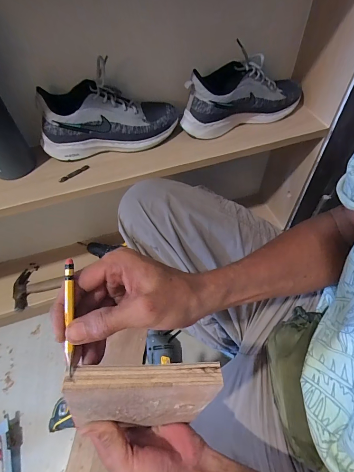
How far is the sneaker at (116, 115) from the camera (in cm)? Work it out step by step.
Edges: (38, 108), (178, 108)
Real size parallel to the image plane ~ 26.9 cm
Apparent size = 178 - 38 = 140 px
Focal length ~ 270 px
Distance = focal length * real size / apparent size = 270 * 26.9 / 140 = 51.9 cm
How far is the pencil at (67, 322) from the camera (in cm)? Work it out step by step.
Edges: (70, 258), (69, 377)
Real size parallel to the image plane ~ 10.4 cm
Apparent size = sqrt((70 - 69)**2 + (377 - 258)**2) = 119 px
Distance = focal length * real size / apparent size = 270 * 10.4 / 119 = 23.6 cm
